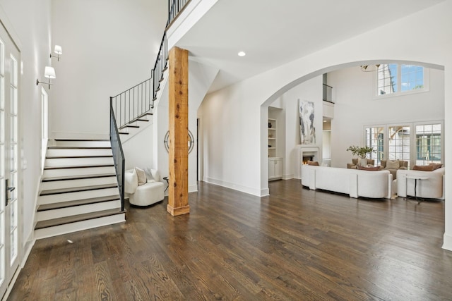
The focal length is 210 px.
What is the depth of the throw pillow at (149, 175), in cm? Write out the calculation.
Edge pixels: (147, 167), (151, 181)
Actual size ≈ 36.9 cm
Size in the image = sqrt((151 - 147)^2 + (181 - 167)^2) = 15 px
Depth = focal length * actual size / size in the image = 210 * 36.9 / 15 = 516.6 cm
